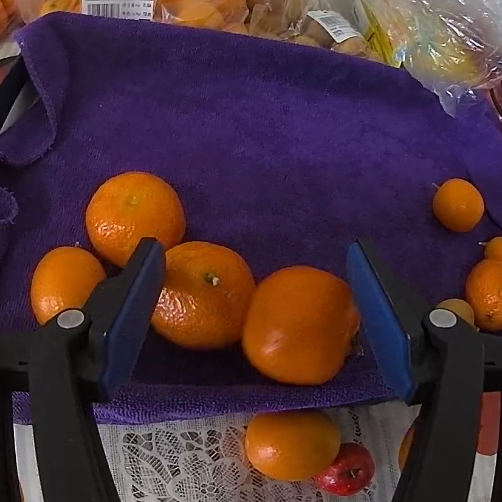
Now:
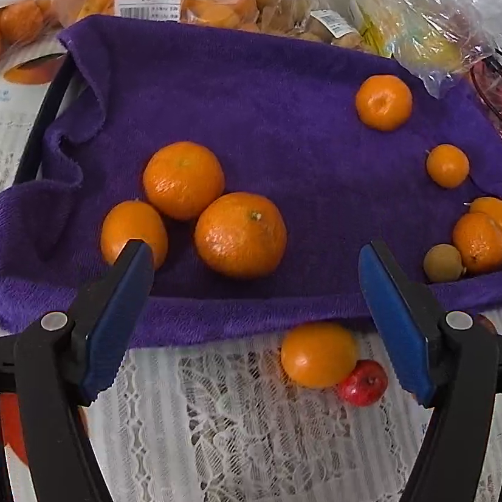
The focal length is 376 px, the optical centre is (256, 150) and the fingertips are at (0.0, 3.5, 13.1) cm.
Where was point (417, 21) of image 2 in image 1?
[434, 25]
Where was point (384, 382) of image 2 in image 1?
[370, 471]
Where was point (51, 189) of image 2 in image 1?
out of view
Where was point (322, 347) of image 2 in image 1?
[296, 439]
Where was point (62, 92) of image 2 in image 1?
[10, 103]
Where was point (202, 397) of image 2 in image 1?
[149, 478]
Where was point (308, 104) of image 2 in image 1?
[301, 120]
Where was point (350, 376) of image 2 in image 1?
[329, 467]
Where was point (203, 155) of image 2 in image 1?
[157, 191]
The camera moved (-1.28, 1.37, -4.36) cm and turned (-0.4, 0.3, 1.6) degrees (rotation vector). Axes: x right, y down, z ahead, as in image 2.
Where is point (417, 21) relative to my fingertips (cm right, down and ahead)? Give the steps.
Same point in image 1: (434, 25)
Lens distortion: significant, but it mostly cancels in the depth
Without the rotation = (434, 25) rotated by (0.4, -0.3, -1.6) degrees = (428, 17)
Shift in x = 428 - 417 = 11 px
Pixels from centre = 428 - 256 = 172 px
Depth = (focal length * move right - pixels from centre * move ahead) / shift = (376 * (-1.28) - 172 * (-4.36)) / 11 = (-481.28 - (-749.92)) / 11 = 268.64 / 11 = 24.4 cm
Right of the camera ≈ 11.7 cm
Down from the camera ≈ -9.4 cm
From the fingertips = (right, down, depth) - fingertips = (11.7, -9.4, 24.4) - (0.0, 3.5, 13.1) = (11.7, -12.9, 11.3) cm
Would closing now pinch that exact spot? no
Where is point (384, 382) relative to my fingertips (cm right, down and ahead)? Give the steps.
Same point in image 1: (370, 471)
Lens distortion: too large to triangulate
Depth ≈ 14.5 cm
Right of the camera ≈ 6.0 cm
Down from the camera ≈ 11.0 cm
From the fingertips = (right, down, depth) - fingertips = (6.0, 11.0, 14.5) - (0.0, 3.5, 13.1) = (6.0, 7.5, 1.4) cm
Would closing now pinch that exact spot? no
